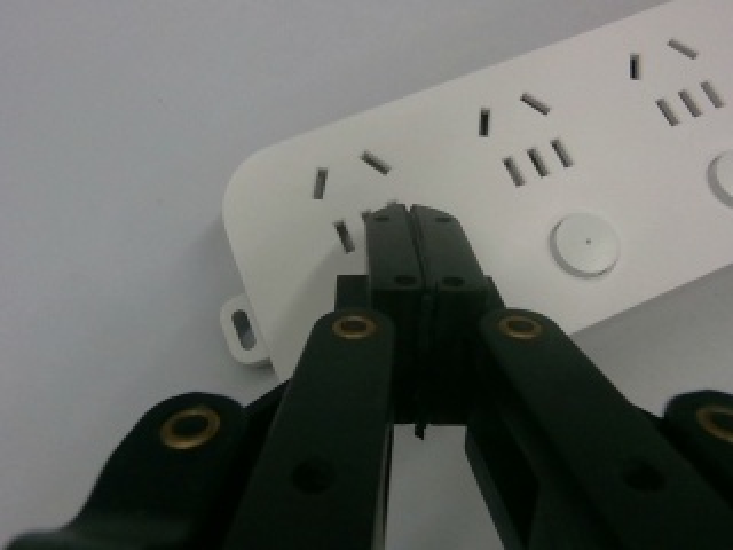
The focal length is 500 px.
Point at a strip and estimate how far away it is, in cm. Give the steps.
Pixel: (598, 147)
Edge pixels: (518, 58), (610, 315)
Size in the image = √((610 − 518)² + (315 − 58)²) = 273 px
Physical size ≈ 6.7 cm
Depth = focal length × physical size / size in the image = 500 × 6.7 / 273 = 12.3 cm
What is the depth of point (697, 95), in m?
0.122
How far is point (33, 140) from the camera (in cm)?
15.4
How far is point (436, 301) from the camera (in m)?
0.079
